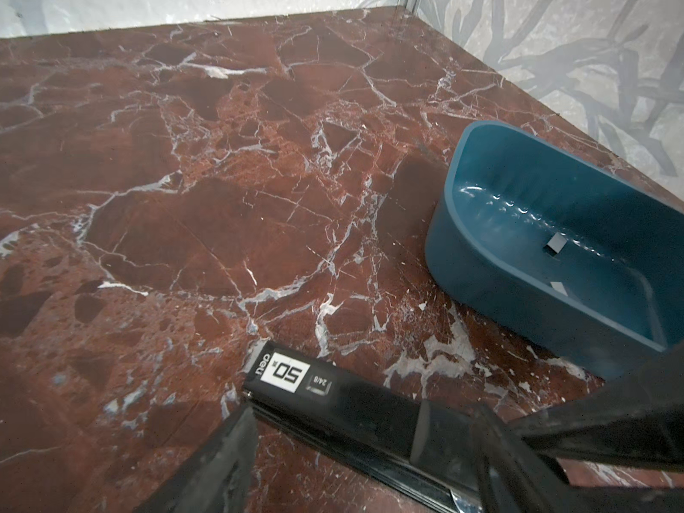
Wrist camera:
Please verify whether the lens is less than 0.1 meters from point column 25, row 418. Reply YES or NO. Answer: NO
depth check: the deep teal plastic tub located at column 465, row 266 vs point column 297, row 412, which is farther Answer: the deep teal plastic tub located at column 465, row 266
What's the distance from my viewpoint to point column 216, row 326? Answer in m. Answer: 0.18 meters
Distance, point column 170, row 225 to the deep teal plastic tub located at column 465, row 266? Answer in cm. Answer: 21 centimeters
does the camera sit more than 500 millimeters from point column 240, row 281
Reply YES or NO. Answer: NO
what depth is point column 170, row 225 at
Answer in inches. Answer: 8 inches
